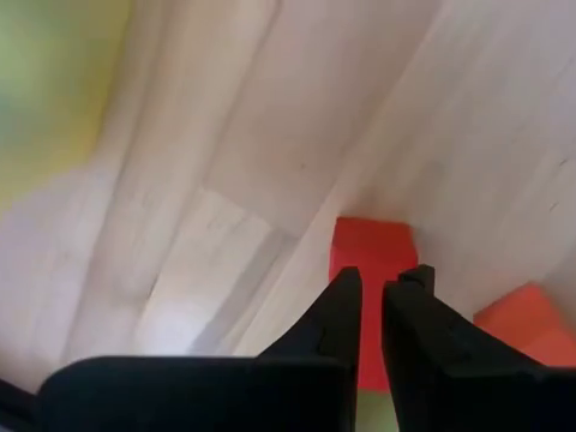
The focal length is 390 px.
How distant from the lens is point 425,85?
0.132 metres

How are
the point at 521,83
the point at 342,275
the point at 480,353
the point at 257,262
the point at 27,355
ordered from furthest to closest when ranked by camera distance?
the point at 27,355
the point at 257,262
the point at 521,83
the point at 342,275
the point at 480,353

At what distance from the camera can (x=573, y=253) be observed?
14.2 cm

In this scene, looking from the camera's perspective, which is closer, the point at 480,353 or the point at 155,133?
the point at 480,353

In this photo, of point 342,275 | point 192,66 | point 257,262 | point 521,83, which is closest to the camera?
point 342,275

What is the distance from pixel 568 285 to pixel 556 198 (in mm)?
38

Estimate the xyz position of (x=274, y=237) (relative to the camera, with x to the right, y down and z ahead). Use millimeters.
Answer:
(-5, 9, 164)

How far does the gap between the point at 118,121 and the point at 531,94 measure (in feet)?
0.505

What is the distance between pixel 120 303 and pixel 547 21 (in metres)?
0.207

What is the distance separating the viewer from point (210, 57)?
14.4 cm

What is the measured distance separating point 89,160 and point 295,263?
9.6 centimetres

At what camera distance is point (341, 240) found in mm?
138

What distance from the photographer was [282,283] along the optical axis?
0.171m

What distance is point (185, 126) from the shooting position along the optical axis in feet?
0.507

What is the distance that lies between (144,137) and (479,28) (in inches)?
5.08

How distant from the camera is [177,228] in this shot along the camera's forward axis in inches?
6.75

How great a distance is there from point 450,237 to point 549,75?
2.60 inches

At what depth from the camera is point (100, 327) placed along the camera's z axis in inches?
7.84

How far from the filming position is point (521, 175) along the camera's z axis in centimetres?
13.6

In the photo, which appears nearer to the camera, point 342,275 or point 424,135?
point 342,275

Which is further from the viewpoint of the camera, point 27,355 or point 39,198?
point 27,355

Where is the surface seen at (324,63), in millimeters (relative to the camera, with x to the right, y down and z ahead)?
(13, -54, 137)

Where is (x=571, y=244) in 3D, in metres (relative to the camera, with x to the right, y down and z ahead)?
(0.110, 0.011, 0.141)
